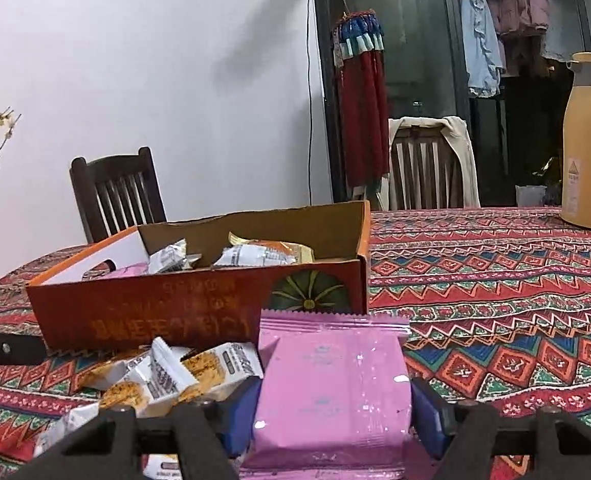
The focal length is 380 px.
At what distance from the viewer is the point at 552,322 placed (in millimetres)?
251

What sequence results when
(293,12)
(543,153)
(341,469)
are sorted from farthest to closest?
(543,153), (293,12), (341,469)

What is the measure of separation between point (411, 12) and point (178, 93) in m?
1.335

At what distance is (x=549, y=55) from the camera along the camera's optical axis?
223.2 centimetres

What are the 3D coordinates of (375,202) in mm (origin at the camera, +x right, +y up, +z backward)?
(338, 166, -1608)

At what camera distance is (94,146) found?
105.2 centimetres

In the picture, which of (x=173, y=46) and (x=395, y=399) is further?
(x=173, y=46)

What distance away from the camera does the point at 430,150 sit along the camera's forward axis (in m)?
1.591

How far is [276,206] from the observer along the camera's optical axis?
2.063 m

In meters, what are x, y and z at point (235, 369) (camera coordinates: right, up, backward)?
(-0.037, -0.077, -0.218)

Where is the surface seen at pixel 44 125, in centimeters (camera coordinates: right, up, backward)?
(-67.8, 33.1, -83.0)

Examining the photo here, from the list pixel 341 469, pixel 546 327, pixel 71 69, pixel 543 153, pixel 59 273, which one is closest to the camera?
pixel 341 469

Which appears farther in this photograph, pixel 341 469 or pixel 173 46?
pixel 173 46

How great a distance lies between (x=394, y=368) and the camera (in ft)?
0.432

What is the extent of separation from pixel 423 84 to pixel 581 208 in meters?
1.651

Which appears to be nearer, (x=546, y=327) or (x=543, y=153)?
(x=546, y=327)

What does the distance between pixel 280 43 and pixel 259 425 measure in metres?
2.076

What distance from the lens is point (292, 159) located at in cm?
200.2

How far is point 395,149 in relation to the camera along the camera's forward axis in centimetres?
161.6

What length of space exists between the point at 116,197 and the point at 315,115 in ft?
3.817

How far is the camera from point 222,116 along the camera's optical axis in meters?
1.976

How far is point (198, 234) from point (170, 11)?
1501 millimetres

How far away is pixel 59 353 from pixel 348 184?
1.475 m
